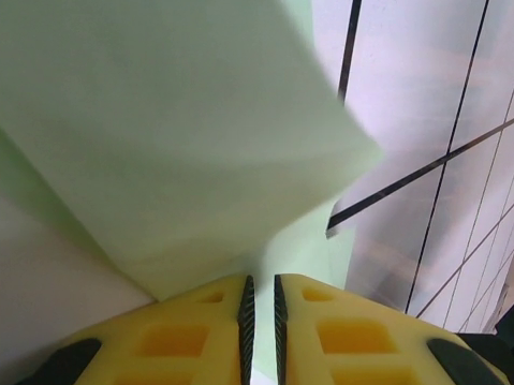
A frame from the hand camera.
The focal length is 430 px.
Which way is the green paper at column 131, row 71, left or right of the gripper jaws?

Left for the green paper at column 131, row 71.

